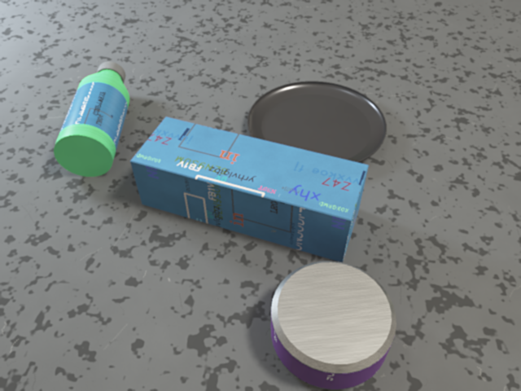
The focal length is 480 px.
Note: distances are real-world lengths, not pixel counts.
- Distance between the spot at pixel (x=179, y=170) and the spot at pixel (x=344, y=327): 0.18 meters
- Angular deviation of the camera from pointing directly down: 43 deg
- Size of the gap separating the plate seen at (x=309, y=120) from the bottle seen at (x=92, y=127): 0.13 meters
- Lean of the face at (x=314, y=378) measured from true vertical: 0 deg
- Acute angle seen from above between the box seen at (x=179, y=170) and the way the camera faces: 69 deg
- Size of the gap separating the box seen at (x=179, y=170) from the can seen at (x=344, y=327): 0.02 meters
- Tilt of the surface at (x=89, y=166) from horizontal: 90 deg
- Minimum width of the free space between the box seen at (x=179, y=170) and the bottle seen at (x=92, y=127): 0.04 meters
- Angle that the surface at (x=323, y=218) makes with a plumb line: 0 deg
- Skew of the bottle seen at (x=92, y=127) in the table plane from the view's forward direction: 1 deg
